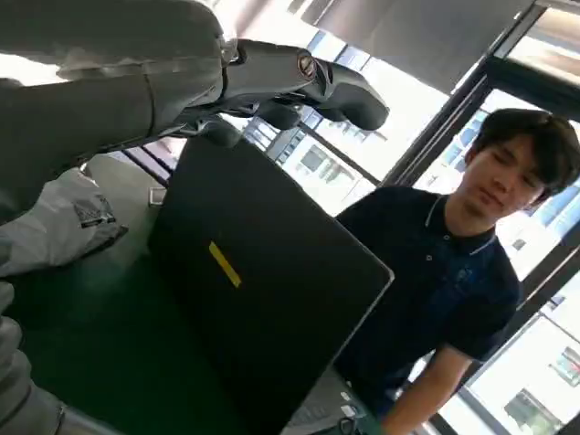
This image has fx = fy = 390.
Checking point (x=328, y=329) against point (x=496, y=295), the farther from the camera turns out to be point (x=496, y=295).
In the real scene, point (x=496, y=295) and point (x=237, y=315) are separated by 27.4 inches, point to point.
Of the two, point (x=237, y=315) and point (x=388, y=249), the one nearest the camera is point (x=237, y=315).
